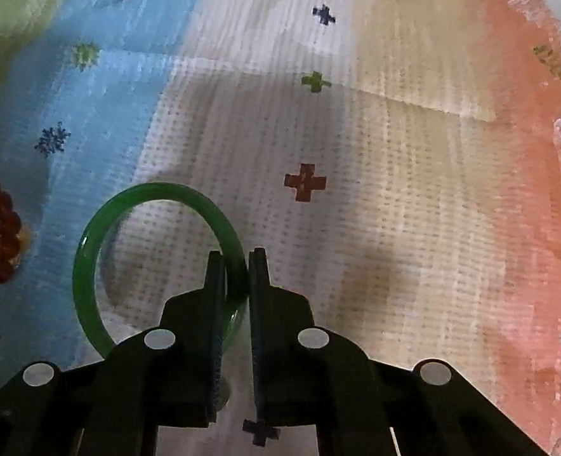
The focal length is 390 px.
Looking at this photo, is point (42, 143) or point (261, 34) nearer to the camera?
point (42, 143)

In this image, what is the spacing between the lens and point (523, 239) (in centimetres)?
18.8

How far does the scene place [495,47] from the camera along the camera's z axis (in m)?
0.231

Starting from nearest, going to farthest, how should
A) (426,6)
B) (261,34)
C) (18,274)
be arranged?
(18,274) < (261,34) < (426,6)

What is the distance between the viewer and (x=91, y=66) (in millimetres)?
201

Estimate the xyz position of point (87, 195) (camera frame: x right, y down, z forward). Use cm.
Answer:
(-9.6, -1.4, 17.8)

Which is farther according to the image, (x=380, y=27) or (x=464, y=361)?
(x=380, y=27)

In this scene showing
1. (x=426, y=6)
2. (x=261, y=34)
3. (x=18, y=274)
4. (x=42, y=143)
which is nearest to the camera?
(x=18, y=274)

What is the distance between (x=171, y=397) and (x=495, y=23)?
31.6 centimetres

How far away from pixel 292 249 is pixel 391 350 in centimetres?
6.5

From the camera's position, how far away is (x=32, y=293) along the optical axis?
16.2cm

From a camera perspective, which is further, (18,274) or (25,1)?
(25,1)

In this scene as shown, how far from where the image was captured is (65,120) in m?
0.191

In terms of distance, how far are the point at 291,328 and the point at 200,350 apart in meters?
0.023

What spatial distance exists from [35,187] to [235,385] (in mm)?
142

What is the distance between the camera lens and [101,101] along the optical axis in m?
0.196

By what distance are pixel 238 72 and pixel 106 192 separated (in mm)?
97

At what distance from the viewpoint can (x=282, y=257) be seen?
6.89 inches

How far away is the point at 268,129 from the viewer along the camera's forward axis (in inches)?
7.63

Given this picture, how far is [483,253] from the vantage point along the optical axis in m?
0.184

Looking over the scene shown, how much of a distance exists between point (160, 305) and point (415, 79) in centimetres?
18.7

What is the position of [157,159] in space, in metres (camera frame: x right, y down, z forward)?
(-0.061, -0.033, 0.186)

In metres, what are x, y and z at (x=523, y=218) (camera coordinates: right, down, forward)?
(0.138, 0.000, 0.191)
